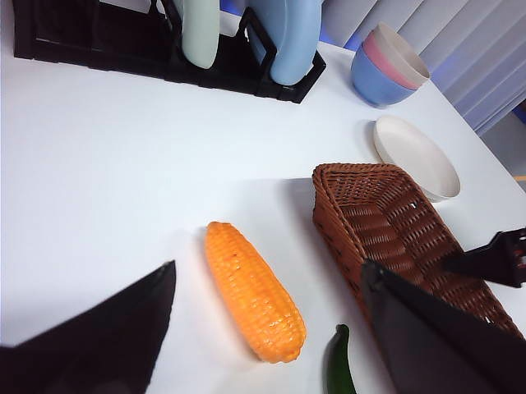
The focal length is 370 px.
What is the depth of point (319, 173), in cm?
42.6
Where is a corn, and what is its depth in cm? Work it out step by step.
Pixel: (269, 320)
Edges: (209, 224), (293, 359)
Size in the image = √((293 − 209)² + (359 − 224)²) = 159 px
Actual size ≈ 13.6 cm
Depth = focal length × actual size ÷ size in the image = 370 × 13.6 ÷ 159 = 31.6 cm
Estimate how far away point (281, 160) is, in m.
0.513
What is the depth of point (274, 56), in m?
0.534
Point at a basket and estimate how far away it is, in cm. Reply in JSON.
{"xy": [373, 213], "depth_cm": 52.8}
